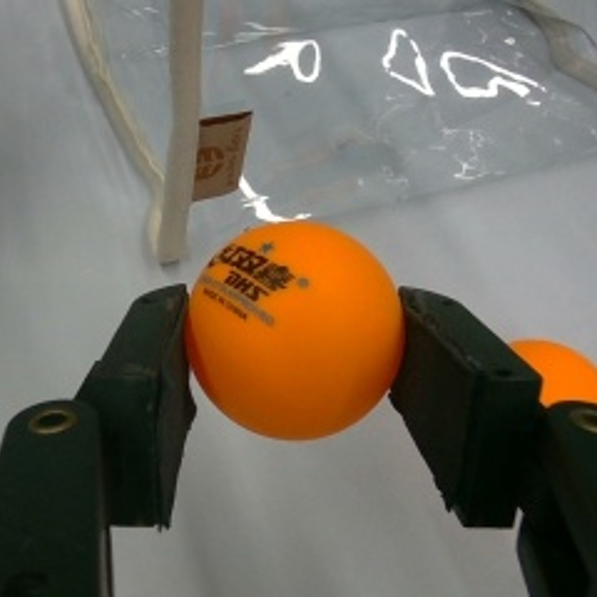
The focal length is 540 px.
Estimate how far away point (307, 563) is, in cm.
14.9
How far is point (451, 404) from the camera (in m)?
0.073
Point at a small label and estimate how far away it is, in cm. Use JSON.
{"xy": [225, 130], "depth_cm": 15.2}
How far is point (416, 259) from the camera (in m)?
0.206
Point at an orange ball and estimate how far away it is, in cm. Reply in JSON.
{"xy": [294, 312], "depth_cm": 7.0}
